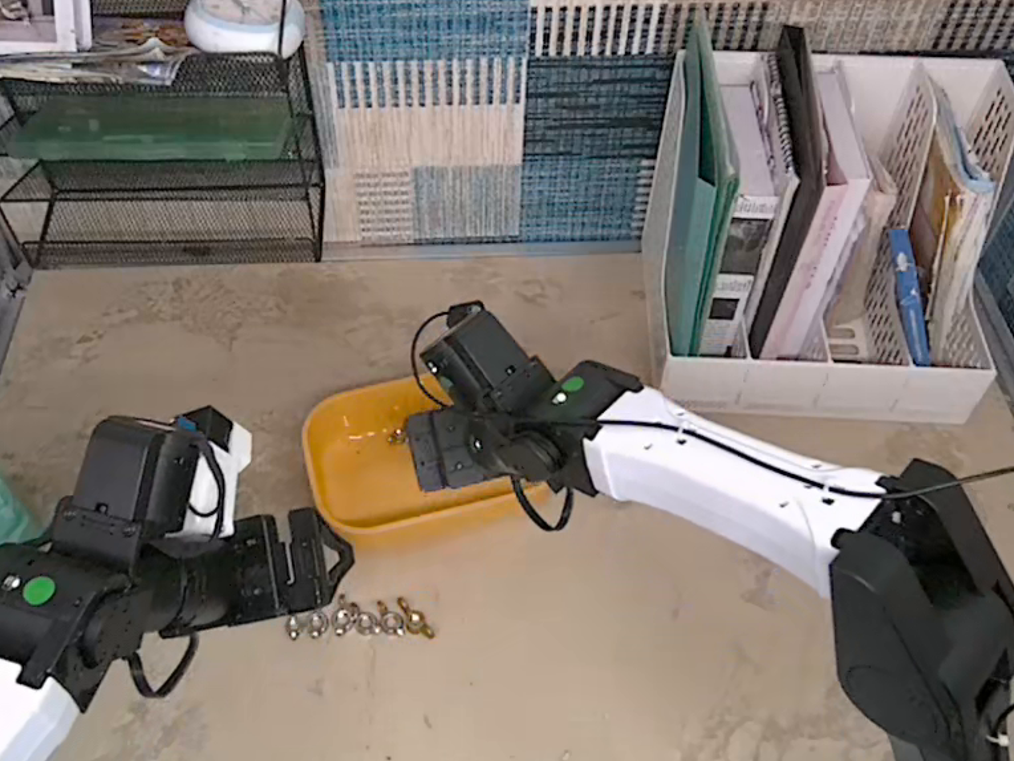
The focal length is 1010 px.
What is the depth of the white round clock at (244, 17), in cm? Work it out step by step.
Opposite edges: (185, 17), (304, 17)
Physical size: about 10.5 cm
Size in pixels = 304 - 185 = 119 px
Distance = focal length * physical size / size in pixels = 1010 * 10.5 / 119 = 89.1 cm
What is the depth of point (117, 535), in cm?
55.3
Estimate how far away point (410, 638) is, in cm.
92.0
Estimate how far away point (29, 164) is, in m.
1.136
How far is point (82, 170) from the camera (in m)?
1.164
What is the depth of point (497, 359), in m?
0.718
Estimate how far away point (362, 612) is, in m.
0.930
